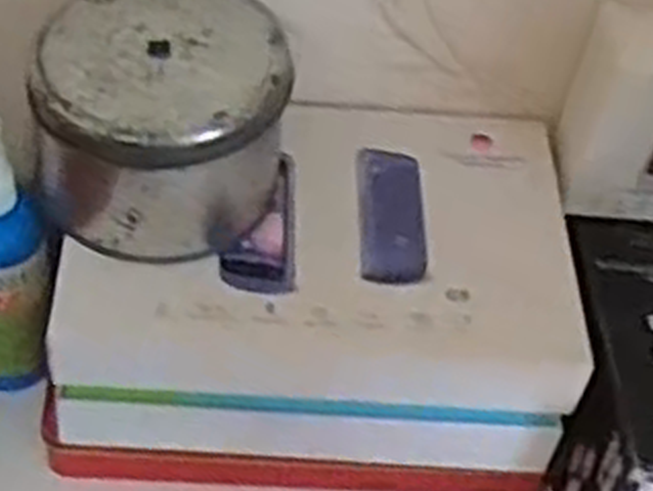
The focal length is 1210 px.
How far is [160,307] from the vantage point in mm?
427

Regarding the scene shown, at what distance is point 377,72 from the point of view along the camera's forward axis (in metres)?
0.493

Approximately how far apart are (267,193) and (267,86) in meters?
0.056

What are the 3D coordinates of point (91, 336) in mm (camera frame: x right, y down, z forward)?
(-83, 32, 425)

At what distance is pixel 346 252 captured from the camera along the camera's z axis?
1.499 feet

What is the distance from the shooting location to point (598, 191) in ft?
1.627

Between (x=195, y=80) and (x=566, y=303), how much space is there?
157mm

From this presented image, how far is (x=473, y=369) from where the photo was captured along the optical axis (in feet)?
1.446

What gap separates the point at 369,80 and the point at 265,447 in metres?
0.153

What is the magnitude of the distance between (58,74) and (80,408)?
0.425ft

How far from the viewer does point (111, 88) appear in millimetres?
408

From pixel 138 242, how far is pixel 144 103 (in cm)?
5.6

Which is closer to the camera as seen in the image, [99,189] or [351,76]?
[99,189]

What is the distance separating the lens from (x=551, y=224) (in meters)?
0.472

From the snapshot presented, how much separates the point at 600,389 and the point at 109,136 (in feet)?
0.658

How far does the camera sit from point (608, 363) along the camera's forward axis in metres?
0.457

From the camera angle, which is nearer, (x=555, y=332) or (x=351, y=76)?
(x=555, y=332)

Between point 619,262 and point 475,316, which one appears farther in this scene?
point 619,262

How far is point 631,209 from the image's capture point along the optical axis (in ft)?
1.647

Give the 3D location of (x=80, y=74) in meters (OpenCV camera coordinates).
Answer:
(-0.084, -0.059, 0.410)

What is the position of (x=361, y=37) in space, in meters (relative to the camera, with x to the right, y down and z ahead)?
(0.014, -0.082, 0.482)
